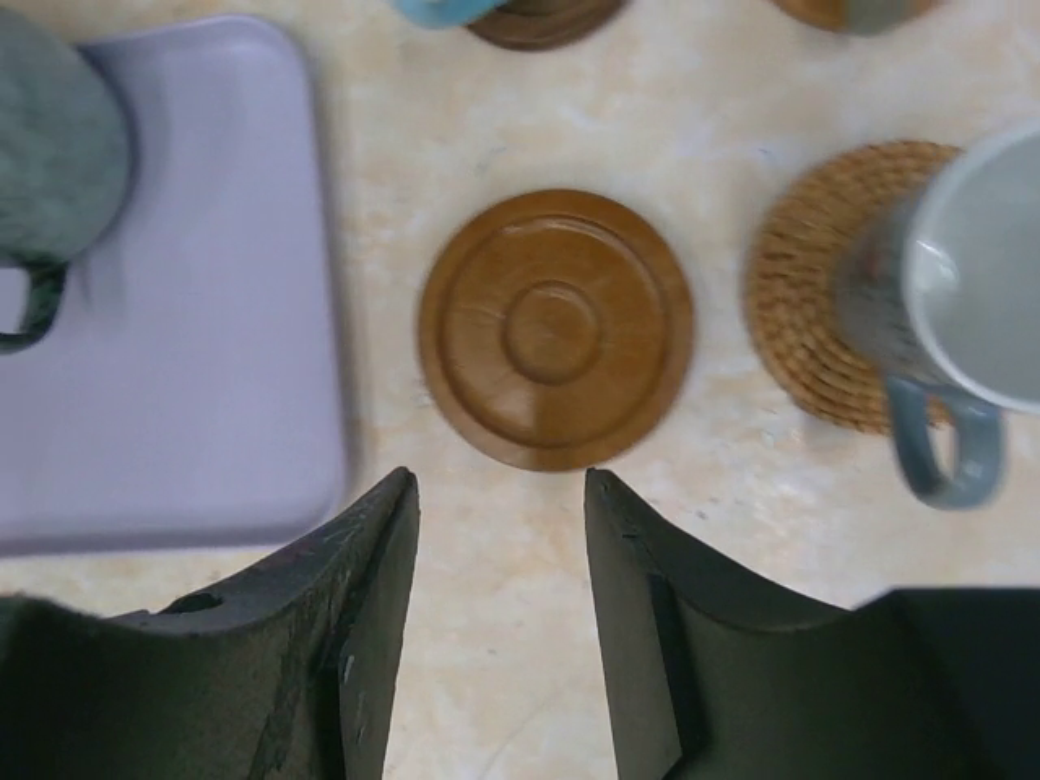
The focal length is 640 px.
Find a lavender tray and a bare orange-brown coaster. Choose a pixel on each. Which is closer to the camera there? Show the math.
Lavender tray: at (174, 415), depth ≈ 28.2 cm
Bare orange-brown coaster: at (558, 307), depth ≈ 25.1 cm
Comparison: 25.1 < 28.2
Answer: bare orange-brown coaster
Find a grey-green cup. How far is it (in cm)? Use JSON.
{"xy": [62, 122], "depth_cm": 22.8}
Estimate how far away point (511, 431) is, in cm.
25.4
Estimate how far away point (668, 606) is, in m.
0.076
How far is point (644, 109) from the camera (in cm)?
24.7
